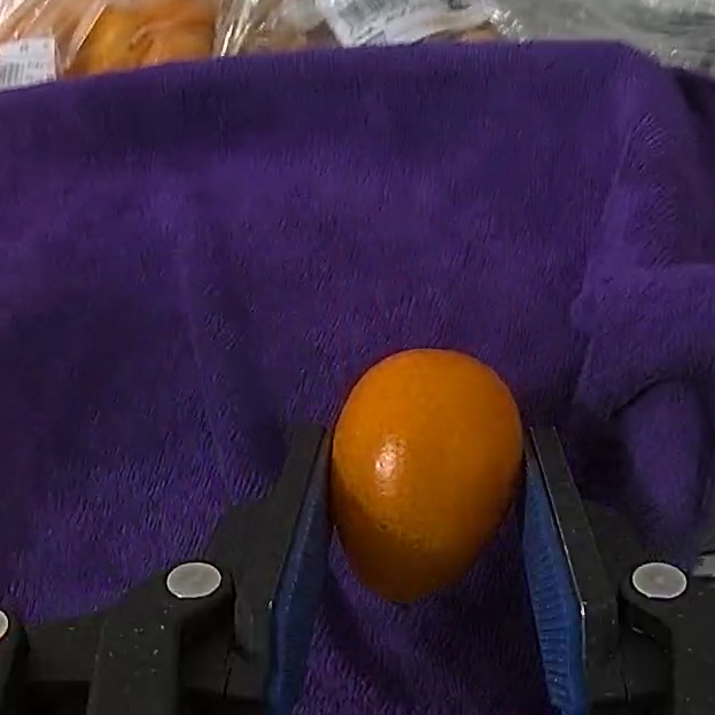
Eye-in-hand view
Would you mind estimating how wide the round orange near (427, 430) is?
2.9 centimetres
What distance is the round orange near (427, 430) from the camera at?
10.4 centimetres
